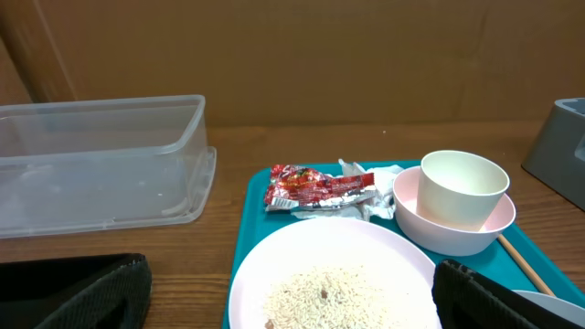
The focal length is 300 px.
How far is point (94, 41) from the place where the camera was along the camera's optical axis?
519mm

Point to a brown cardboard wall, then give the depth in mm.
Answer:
(292, 55), 537 mm

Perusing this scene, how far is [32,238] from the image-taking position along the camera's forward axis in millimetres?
343

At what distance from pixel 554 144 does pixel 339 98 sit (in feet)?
1.11

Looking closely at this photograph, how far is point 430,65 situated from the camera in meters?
0.55

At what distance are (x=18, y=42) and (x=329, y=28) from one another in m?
0.55

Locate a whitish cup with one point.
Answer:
(463,186)

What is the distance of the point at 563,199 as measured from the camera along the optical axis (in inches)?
15.16

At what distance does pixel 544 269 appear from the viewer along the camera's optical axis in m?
0.28

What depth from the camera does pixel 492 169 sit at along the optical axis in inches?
11.12

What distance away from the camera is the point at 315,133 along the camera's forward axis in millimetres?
572

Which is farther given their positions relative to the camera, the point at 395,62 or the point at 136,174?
the point at 395,62

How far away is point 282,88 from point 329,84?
89mm

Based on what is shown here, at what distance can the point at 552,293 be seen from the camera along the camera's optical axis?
0.852 ft

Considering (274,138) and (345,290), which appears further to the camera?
(274,138)

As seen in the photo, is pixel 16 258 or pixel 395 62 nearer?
pixel 16 258

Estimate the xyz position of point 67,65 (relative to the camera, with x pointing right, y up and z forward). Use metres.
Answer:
(-0.417, 0.185, 0.541)

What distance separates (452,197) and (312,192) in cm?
15.0

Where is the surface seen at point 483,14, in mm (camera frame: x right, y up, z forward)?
(329, 262, 508)
